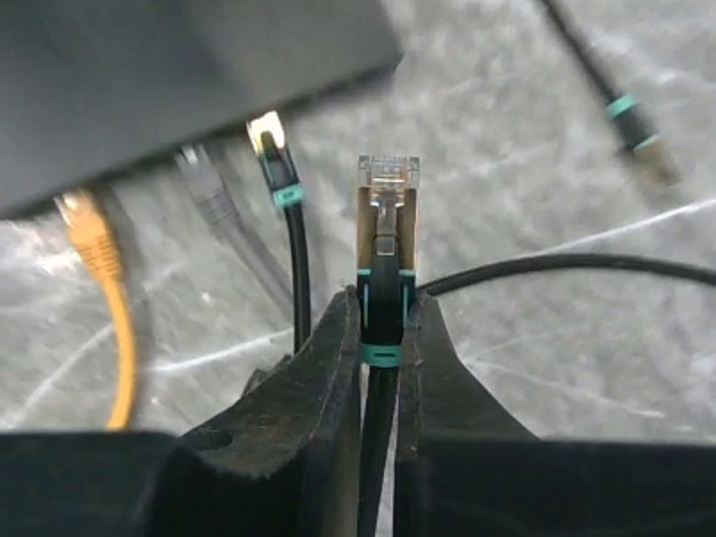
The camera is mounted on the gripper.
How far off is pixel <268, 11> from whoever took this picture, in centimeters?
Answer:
25.0cm.
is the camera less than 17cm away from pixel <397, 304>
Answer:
Yes.
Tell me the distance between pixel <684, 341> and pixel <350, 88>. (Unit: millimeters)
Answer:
181mm.
